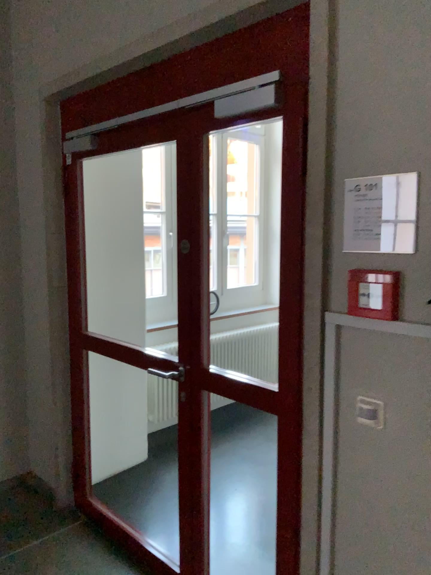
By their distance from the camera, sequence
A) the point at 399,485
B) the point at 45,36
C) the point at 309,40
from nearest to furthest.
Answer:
the point at 399,485, the point at 309,40, the point at 45,36

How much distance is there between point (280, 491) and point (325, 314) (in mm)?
723

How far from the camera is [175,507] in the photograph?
278 cm

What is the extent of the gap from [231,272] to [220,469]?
6.97 feet

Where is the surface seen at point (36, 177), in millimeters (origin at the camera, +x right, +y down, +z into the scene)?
(-1100, -639, 2928)

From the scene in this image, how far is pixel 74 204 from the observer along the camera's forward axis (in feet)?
8.97

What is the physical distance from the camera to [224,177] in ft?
15.5

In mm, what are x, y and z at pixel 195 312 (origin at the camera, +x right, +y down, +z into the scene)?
(-80, 129, 1978)

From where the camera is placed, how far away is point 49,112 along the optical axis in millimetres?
2643

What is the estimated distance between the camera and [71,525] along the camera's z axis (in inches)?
107

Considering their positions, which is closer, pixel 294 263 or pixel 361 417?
pixel 361 417

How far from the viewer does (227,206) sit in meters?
4.72

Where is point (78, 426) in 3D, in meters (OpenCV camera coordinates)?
(-0.79, 0.85, 2.78)

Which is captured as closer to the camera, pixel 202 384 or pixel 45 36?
pixel 202 384

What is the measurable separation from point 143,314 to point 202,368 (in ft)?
5.48

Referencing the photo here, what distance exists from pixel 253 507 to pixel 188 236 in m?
1.84

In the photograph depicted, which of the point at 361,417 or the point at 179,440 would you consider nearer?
the point at 361,417

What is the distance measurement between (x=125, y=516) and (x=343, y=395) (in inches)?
74.7

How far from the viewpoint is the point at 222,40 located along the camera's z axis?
5.83 ft

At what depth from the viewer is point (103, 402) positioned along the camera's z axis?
3188mm

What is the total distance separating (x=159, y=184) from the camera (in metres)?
4.22

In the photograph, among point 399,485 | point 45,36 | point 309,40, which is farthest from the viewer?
point 45,36

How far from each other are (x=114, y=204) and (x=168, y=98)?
1.25m
